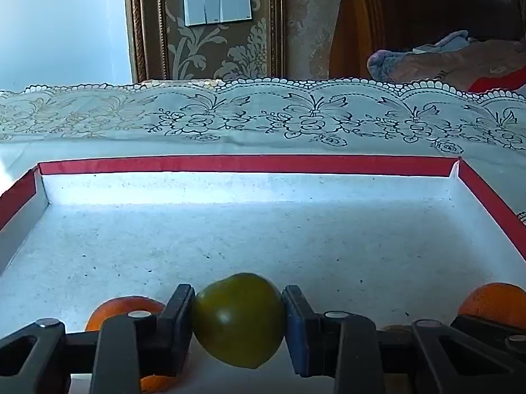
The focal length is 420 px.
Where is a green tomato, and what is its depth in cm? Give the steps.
Location: (238, 313)
Opposite edges: (238, 274), (238, 366)
Size in pixels = 366 - 274 = 92 px
True size ≈ 3.1 cm
Distance = focal length × true size / size in pixels = 420 × 3.1 / 92 = 14.2 cm
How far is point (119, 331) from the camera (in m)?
0.093
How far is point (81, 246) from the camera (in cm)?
25.3
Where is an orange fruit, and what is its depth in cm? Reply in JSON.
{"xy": [499, 302], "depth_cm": 14.3}
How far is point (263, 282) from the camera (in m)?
0.140
